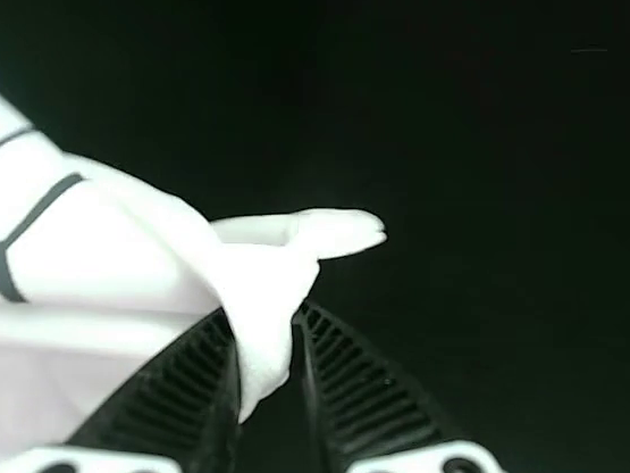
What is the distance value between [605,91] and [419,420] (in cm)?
19.7

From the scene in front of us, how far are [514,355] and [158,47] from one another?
0.643ft

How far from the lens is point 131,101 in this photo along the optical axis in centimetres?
20.5

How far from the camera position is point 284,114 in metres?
0.211

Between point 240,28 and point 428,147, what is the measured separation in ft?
0.302

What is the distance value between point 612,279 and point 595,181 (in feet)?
0.141

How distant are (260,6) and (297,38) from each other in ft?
0.065

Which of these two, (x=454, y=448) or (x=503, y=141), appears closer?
(x=454, y=448)

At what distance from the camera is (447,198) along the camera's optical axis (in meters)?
0.217

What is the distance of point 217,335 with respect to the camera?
0.115m

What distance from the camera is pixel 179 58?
207 mm

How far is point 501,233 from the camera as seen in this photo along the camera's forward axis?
0.720 ft

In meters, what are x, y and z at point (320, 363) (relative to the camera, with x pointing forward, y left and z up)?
(0.107, -0.001, -0.026)

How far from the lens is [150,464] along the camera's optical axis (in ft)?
0.245

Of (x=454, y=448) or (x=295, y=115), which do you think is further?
(x=295, y=115)

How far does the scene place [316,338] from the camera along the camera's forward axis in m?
0.116

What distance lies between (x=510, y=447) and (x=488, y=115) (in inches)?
5.58

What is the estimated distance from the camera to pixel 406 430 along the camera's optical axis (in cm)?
8.7

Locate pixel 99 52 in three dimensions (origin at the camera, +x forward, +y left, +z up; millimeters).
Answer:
(204, 86, 73)

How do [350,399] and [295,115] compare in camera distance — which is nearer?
[350,399]

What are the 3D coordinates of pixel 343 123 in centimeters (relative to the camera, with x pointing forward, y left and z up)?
(21.3, -1.2, 4.7)
